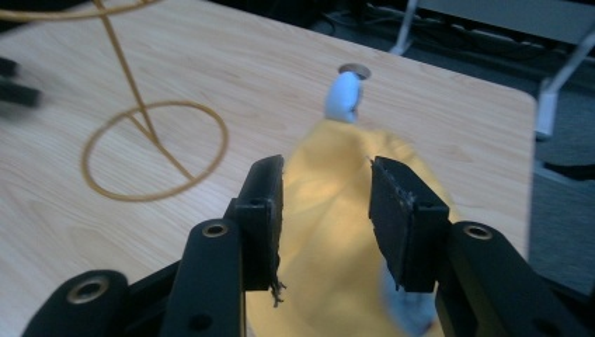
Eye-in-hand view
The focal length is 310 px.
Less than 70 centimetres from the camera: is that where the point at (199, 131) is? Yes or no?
yes

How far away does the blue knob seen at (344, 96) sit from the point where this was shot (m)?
Around 0.188 metres.

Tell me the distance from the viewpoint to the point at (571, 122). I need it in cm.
I'd estimate 137.7 centimetres.

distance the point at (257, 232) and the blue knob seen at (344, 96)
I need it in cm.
The distance is about 13.5 centimetres.

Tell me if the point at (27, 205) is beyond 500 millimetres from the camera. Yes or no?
no

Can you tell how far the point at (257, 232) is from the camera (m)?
Maybe 0.073 metres.

